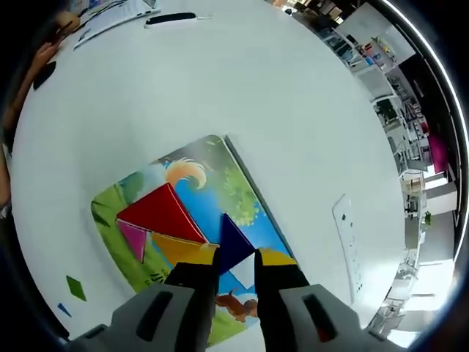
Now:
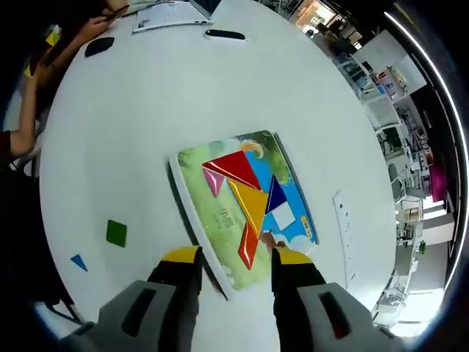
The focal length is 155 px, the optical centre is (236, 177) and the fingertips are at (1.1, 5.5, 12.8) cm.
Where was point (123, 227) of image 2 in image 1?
[78, 283]
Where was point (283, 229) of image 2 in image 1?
[250, 287]
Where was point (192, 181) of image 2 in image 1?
[111, 241]
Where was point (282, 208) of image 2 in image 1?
[247, 263]
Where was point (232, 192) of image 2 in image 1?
[161, 251]
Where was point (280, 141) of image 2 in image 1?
[235, 150]
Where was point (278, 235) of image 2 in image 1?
[243, 294]
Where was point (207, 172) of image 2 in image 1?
[125, 227]
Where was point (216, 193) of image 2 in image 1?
[141, 255]
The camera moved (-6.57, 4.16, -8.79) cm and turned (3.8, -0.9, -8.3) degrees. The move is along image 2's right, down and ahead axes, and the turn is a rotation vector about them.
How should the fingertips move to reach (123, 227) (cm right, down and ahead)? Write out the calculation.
In image 1: (78, 283)
Lens distortion: too large to triangulate
Estimated depth ≈ 15.7 cm
Right of the camera ≈ -15.0 cm
Down from the camera ≈ 6.7 cm
Offset = (right, down, depth) - fingertips = (-15.0, 6.7, 15.7) - (1.1, 5.5, 12.8) = (-16.1, 1.2, 2.9) cm
Between the fingers? no
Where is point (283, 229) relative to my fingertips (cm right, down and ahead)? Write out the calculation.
In image 1: (250, 287)
Lens distortion: too large to triangulate
Estimated depth ≈ 20.3 cm
Right of the camera ≈ 6.6 cm
Down from the camera ≈ 7.5 cm
Offset = (right, down, depth) - fingertips = (6.6, 7.5, 20.3) - (1.1, 5.5, 12.8) = (5.5, 2.0, 7.5) cm
Between the fingers? no
